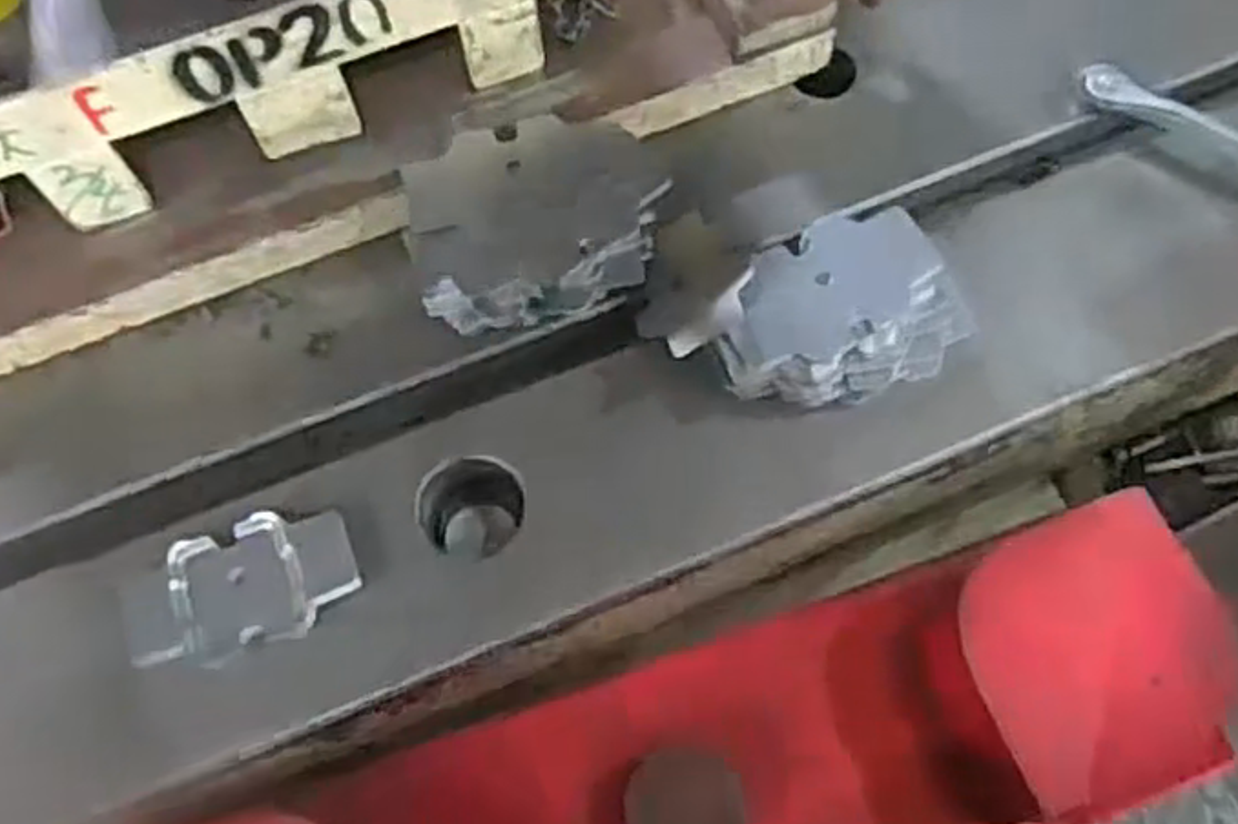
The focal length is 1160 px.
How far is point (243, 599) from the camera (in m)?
0.521
